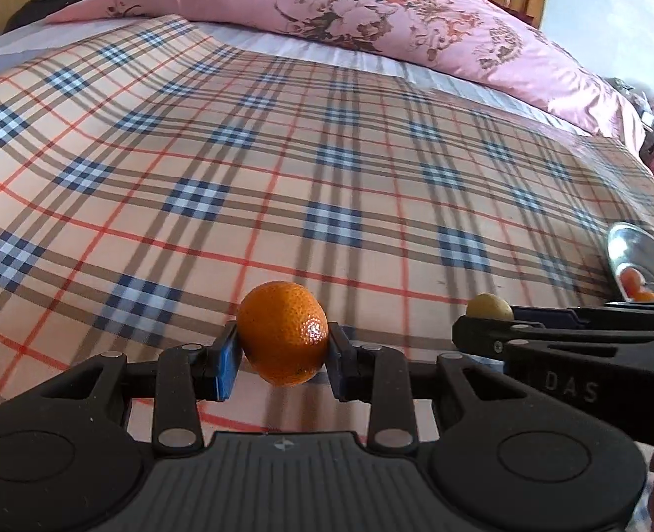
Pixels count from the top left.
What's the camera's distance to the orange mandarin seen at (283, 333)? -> around 12.7cm
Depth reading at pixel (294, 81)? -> around 45.9cm
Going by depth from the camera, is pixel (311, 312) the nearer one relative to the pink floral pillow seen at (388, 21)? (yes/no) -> yes
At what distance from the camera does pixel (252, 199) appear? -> around 25.8cm
